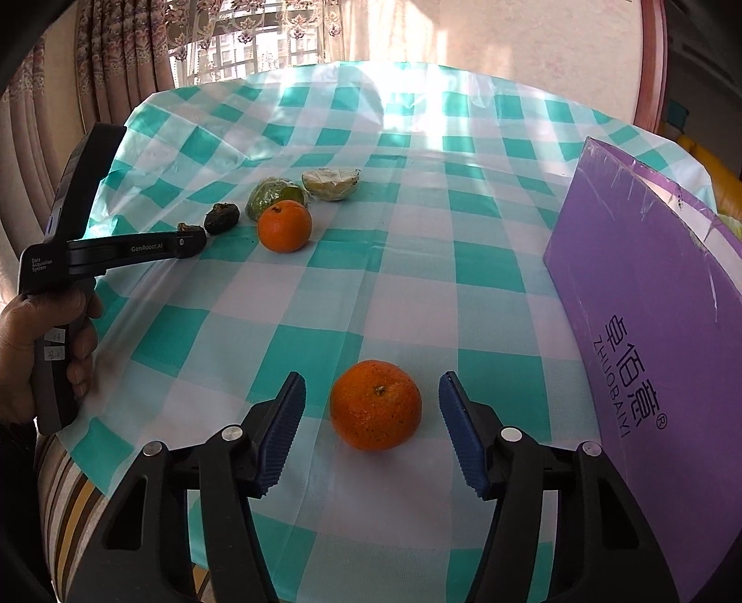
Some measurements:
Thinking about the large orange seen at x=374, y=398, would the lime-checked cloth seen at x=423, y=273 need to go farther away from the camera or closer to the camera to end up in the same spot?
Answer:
closer
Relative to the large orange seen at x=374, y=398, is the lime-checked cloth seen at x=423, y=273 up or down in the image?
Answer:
up
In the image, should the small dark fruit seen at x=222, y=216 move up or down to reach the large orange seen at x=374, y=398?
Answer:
down
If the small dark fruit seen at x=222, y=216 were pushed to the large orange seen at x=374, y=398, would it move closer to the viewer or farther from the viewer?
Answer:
closer
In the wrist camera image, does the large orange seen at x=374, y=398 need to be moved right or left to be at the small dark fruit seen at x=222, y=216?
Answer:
left
